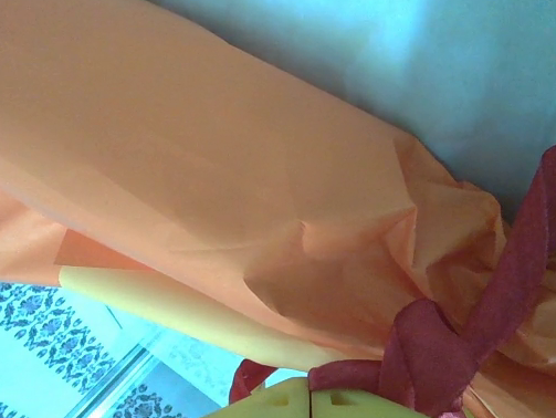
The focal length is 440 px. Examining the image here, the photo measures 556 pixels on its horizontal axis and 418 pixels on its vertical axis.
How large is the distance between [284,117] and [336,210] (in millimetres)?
30

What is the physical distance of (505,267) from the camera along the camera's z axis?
9.1 centimetres

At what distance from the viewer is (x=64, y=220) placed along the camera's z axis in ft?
0.363

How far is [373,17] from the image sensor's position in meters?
0.110

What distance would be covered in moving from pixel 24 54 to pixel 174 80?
39mm

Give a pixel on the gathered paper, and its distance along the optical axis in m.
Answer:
[229,209], 0.100 m

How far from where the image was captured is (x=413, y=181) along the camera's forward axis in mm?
109

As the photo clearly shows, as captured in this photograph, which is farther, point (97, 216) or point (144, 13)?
point (144, 13)

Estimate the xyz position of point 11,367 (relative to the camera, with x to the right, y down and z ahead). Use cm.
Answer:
(-33.5, 20.0, 55.3)

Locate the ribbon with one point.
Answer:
(438, 354)

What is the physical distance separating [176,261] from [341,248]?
38mm

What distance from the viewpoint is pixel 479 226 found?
0.101 m

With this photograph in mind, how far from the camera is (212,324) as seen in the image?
12.1cm

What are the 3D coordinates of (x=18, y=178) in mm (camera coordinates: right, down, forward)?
(-63, -7, 110)

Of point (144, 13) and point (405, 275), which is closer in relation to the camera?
point (405, 275)

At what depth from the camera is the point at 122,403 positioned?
733mm

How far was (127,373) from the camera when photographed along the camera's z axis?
752 mm

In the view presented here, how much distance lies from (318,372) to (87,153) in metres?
0.073

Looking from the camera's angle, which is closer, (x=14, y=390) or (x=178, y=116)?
(x=178, y=116)
